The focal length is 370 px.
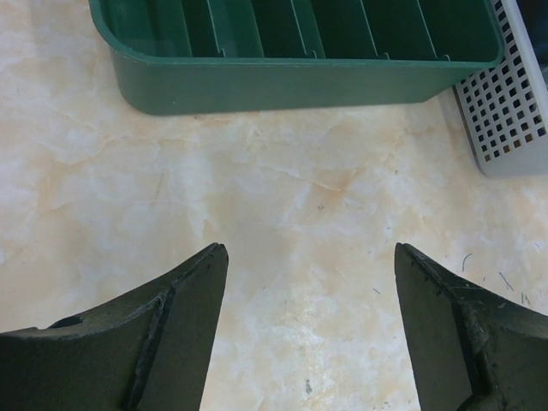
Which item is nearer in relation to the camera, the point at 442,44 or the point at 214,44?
the point at 214,44

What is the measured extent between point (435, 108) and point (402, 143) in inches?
2.59

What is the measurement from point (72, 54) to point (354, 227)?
0.798 feet

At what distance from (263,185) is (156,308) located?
0.672 ft

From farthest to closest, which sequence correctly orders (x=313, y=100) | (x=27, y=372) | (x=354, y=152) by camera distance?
(x=354, y=152), (x=313, y=100), (x=27, y=372)

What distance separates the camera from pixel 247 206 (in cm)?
28.1

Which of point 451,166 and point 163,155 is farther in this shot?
point 451,166

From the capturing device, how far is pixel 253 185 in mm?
286

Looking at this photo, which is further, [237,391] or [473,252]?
[473,252]

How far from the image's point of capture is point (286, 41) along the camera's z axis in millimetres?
269

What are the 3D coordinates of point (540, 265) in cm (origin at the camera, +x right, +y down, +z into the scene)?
(28.3, 6.3, 36.4)

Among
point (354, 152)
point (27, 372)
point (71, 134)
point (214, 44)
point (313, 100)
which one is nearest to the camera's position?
point (27, 372)

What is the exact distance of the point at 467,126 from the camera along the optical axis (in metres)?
0.375

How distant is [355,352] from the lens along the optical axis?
0.921 ft

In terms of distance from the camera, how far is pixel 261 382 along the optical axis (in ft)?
0.837

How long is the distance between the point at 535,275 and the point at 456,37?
253mm

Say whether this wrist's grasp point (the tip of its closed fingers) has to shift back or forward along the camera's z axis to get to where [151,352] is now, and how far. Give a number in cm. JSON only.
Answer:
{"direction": "back", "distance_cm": 6.4}

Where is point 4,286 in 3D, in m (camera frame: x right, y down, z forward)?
(-0.154, 0.046, 0.226)

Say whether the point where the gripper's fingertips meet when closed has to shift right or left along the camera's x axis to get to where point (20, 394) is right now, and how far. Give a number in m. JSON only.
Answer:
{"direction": "left", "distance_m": 0.049}

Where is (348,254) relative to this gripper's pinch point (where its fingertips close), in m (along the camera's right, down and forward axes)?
(0.047, 0.021, 0.149)

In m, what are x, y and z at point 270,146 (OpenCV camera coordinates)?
(-0.002, -0.047, 0.298)

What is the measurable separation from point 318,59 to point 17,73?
0.641 ft

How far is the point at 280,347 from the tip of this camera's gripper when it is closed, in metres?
0.142

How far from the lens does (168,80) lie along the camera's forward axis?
21.9 cm

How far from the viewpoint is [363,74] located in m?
0.256

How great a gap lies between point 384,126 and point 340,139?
5.2cm

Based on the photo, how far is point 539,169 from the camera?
11.66 inches
